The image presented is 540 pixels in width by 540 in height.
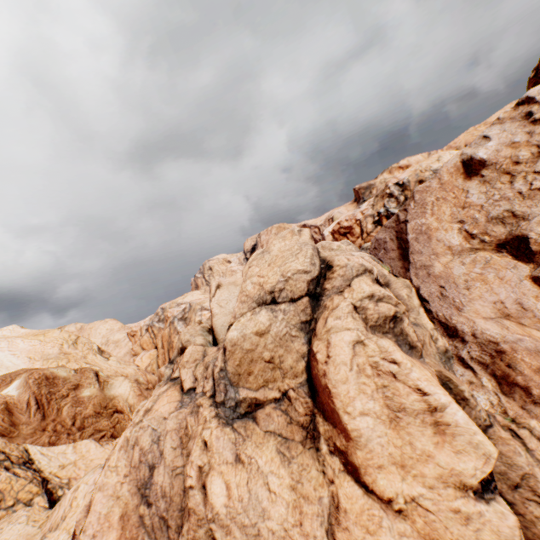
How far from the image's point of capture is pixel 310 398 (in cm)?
586

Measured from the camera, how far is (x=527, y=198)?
5883 mm

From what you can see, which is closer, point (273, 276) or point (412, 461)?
point (412, 461)

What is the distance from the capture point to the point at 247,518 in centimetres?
487

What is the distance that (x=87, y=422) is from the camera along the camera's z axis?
90.3 feet

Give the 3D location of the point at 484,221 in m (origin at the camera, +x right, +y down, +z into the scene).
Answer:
(5.06, -1.13, 6.43)

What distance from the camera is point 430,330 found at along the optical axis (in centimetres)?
619

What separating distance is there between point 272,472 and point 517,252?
668 cm

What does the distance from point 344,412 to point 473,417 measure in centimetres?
256

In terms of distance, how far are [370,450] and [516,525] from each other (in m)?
1.73

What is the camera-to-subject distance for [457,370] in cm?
588

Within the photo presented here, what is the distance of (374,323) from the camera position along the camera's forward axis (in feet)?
17.1

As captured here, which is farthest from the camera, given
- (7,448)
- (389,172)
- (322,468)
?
(389,172)

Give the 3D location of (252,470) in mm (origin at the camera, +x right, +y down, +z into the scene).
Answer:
(-336, 3874, 5243)

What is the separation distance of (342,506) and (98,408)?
33389mm

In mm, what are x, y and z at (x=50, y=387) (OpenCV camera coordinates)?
(-21685, 11691, 26976)

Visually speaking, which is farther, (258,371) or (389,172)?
(389,172)

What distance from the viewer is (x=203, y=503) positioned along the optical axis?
5.24 meters

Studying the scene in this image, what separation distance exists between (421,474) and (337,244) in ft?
19.0

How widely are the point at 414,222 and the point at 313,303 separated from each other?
373cm

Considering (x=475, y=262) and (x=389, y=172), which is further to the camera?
(x=389, y=172)

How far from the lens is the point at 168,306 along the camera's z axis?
68.8 metres

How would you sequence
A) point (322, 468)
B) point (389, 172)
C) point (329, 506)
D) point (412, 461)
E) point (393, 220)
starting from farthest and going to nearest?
point (389, 172), point (393, 220), point (322, 468), point (329, 506), point (412, 461)
